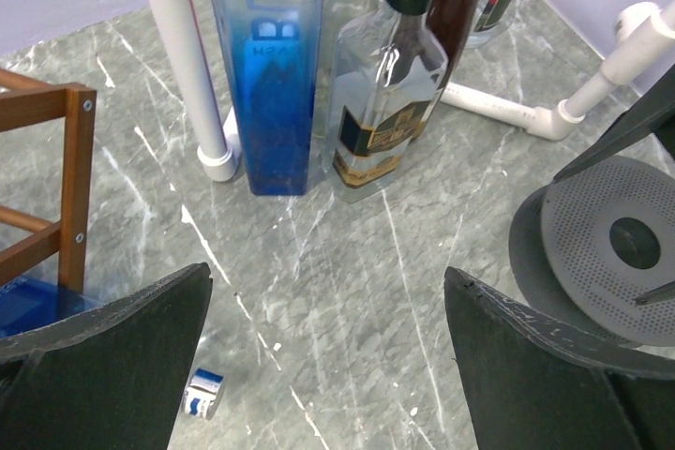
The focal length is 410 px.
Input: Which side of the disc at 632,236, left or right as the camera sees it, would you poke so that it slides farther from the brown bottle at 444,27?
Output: Left.
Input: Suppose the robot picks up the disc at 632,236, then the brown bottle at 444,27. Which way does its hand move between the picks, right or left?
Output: Left.
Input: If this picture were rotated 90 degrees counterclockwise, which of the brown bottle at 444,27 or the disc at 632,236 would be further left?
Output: The brown bottle.
